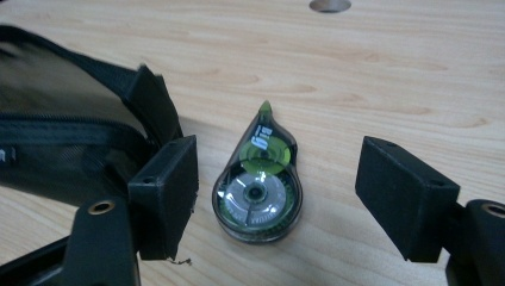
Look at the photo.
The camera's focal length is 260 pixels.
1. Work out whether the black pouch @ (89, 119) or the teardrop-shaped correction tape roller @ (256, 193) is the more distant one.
The teardrop-shaped correction tape roller
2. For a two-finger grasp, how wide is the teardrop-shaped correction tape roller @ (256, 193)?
Approx. 4.8 centimetres
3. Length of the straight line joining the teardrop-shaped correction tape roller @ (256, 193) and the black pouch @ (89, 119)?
Approx. 8.6 centimetres
